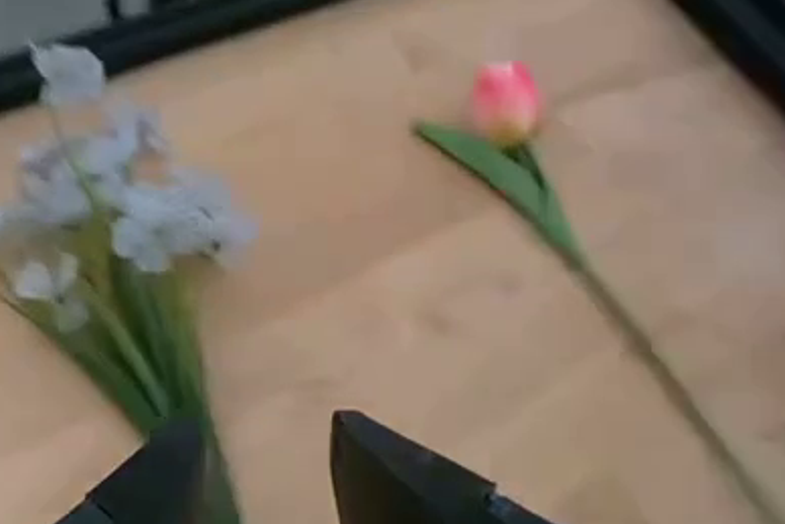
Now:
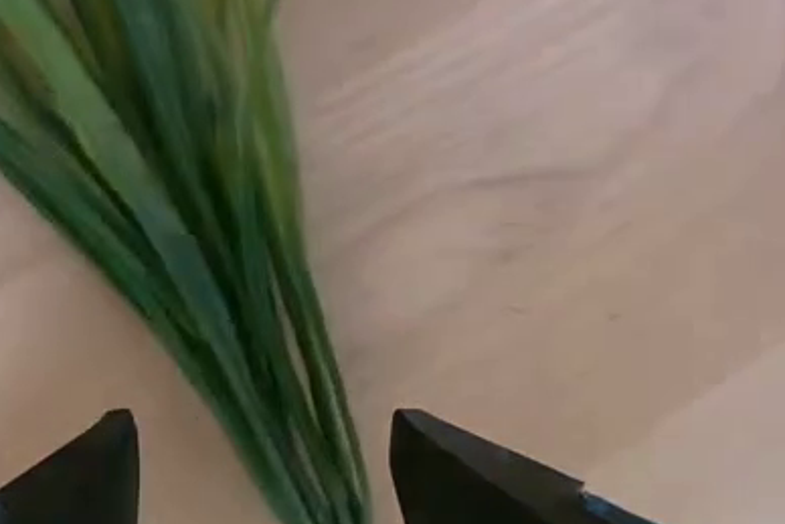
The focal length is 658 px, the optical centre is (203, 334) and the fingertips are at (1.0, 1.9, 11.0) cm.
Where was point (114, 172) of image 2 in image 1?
[135, 375]
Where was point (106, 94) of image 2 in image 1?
[131, 346]
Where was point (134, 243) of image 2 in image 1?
[141, 405]
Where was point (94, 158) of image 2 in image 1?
[133, 366]
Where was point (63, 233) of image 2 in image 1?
[111, 402]
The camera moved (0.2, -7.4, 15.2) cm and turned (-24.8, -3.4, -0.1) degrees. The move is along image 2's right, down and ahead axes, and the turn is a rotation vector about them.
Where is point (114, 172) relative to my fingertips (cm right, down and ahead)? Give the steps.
Same point in image 1: (135, 375)
Lens distortion: small
With the camera's turn undone = (135, 375) rotated by (24.8, 3.4, 0.1) degrees = (172, 79)
Parallax in y = 79 − 172 = -93 px
Pixels from centre = 79 − 334 = -255 px
Depth = (focal length × move down − pixels from centre × move ahead) / parallax = (658 × (-7.4) − (-255) × 15.2) / (-93) = (-4869.2 − (-3876)) / (-93) = -993.2 / (-93) = 10.7 cm
Right of the camera = (x − centre x) × depth / focal length = (114 − 203) × 10.7 / 658 = -1.4 cm
Down from the camera = (y − centre y) × depth / focal length = (172 − 334) × 10.7 / 658 = -2.6 cm
From the fingertips = (right, down, depth) − fingertips = (-1.4, -2.6, 10.7) − (1.0, 1.9, 11.0) = (-2.4, -4.5, -0.3) cm
Would the fingertips close on that exact spot? no
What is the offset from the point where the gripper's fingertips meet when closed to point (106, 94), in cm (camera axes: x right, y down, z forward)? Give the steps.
Same point in image 1: (131, 346)
Lens distortion: small
With the camera's turn undone = (131, 346) rotated by (24.8, 3.4, 0.1) degrees = (166, 45)
Parallax in x = 166 − 106 = 60 px
Pixels from centre = 166 − 203 = -37 px
Depth = (focal length × move right − pixels from centre × move ahead) / parallax = (658 × 0.2 − (-37) × 15.2) / 60 = (131.6 − (-562.4)) / 60 = 694 / 60 = 11.6 cm
Right of the camera = (x − centre x) × depth / focal length = (106 − 203) × 11.6 / 658 = -1.7 cm
Down from the camera = (y − centre y) × depth / focal length = (94 − 334) × 11.6 / 658 = -4.2 cm
From the fingertips = (right, down, depth) − fingertips = (-1.7, -4.2, 11.6) − (1.0, 1.9, 11.0) = (-2.7, -6.1, 0.6) cm
Would the fingertips close on that exact spot? no
